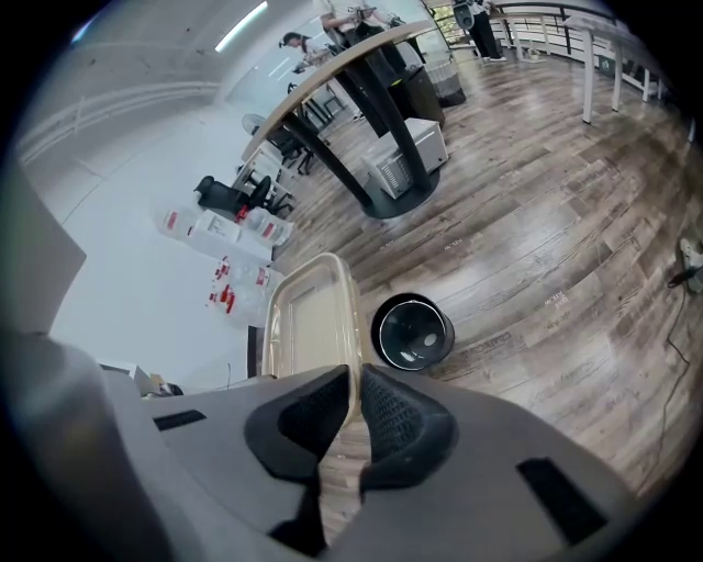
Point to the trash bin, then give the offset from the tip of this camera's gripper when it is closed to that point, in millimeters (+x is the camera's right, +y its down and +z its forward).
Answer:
(413,330), offset (251, 135, 543)

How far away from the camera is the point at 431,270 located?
2.399 ft

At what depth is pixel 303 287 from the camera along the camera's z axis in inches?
7.28

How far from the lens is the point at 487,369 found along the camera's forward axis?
1.576 ft

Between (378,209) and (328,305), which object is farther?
(378,209)

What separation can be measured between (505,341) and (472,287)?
0.25 m

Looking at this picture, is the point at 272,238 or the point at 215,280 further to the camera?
the point at 272,238

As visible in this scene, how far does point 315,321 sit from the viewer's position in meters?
0.16

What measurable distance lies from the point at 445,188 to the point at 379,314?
0.83 m

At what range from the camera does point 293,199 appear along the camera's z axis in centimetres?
214.9

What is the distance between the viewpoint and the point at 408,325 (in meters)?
0.63

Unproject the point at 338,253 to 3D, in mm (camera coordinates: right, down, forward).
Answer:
(-103, -223, 1150)

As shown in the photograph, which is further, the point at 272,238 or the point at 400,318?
the point at 272,238

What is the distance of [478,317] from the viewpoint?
0.56m

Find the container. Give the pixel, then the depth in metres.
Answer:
(312,319), 0.163 metres

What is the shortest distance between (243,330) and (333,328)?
1739mm

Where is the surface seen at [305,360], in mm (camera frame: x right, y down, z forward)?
(-46, 74, 152)

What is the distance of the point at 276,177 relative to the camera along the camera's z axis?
3.39 m

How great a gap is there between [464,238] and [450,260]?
12.8 cm
